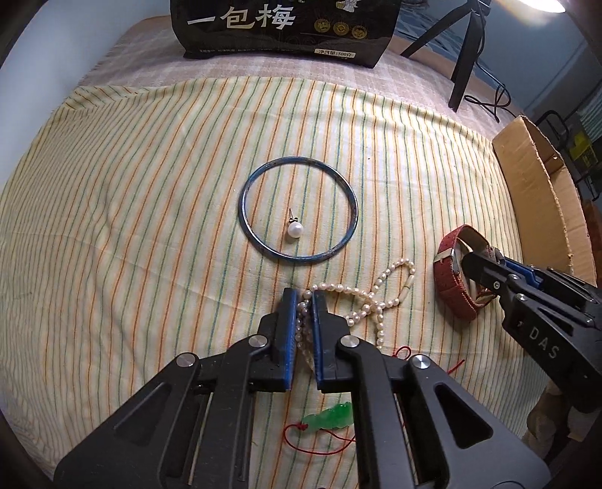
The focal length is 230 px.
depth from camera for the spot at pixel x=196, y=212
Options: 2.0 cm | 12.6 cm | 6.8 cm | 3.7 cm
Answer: 12.6 cm
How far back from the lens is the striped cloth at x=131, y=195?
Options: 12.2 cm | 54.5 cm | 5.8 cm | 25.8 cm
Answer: 12.2 cm
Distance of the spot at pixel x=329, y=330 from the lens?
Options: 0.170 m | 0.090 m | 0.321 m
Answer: 0.090 m
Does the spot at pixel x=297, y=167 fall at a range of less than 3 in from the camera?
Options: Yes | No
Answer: No
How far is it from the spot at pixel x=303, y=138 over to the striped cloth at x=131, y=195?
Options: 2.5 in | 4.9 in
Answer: 4.9 in
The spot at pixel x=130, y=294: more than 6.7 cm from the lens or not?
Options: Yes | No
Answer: Yes
